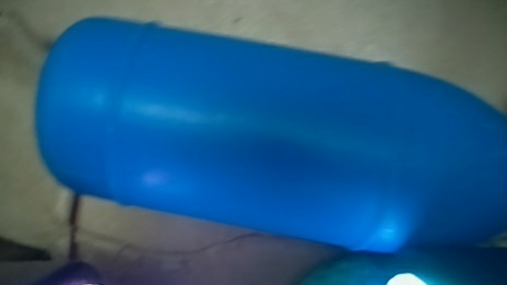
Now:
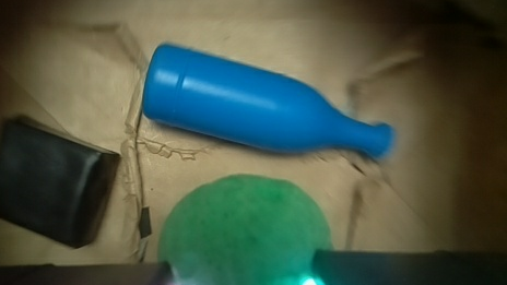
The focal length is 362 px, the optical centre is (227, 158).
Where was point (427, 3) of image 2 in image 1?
out of view
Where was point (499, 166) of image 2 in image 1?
out of view
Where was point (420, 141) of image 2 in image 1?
out of view
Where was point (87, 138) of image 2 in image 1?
out of view
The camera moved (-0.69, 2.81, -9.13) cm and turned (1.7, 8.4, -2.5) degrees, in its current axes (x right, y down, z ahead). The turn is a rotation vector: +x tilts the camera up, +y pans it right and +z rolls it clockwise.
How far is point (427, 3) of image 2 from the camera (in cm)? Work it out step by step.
Same point in image 1: out of view, so can't triangulate
Depth by eye ≈ 17.0 cm
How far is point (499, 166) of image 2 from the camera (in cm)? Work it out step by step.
Same point in image 1: out of view, so can't triangulate
Depth by eye ≈ 16.6 cm
